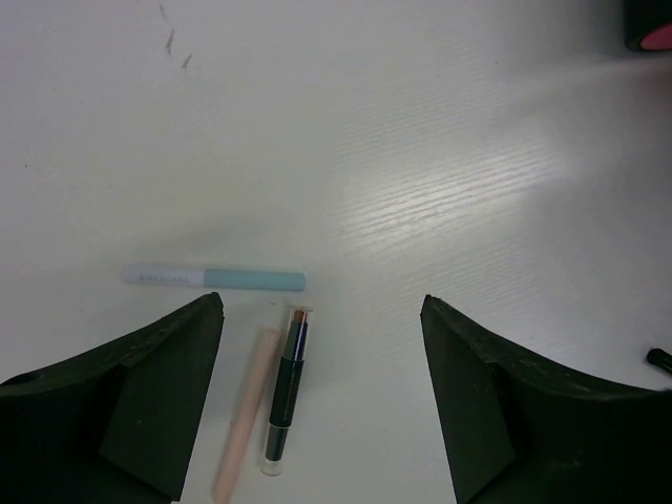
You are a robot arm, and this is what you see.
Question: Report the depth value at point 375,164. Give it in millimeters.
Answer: The camera is 297 mm from point 375,164.

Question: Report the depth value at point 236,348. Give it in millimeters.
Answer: It's roughly 295 mm from the lens.

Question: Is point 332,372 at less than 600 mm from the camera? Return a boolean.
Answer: true

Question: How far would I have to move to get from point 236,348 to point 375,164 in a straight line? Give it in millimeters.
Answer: About 166 mm apart.

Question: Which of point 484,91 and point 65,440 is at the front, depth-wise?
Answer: point 65,440

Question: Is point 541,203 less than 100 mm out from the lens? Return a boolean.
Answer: false

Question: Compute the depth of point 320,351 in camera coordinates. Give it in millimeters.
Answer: 299 mm.

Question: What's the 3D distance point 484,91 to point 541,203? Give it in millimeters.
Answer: About 92 mm apart.

